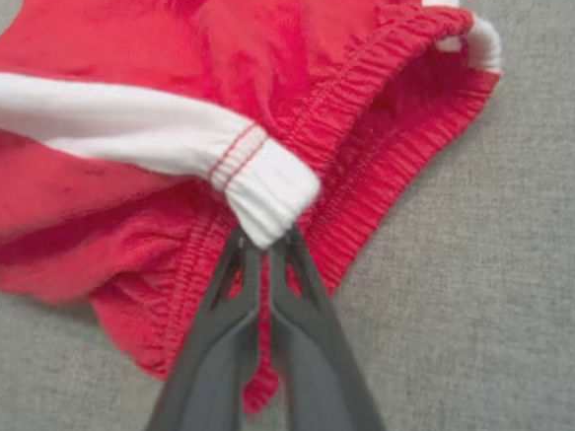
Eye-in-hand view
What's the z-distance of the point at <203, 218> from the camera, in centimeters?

13.4 cm.

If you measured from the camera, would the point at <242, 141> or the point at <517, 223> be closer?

The point at <242, 141>.

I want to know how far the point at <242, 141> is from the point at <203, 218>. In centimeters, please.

3.1 cm.

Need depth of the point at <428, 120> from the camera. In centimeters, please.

15.7 cm.

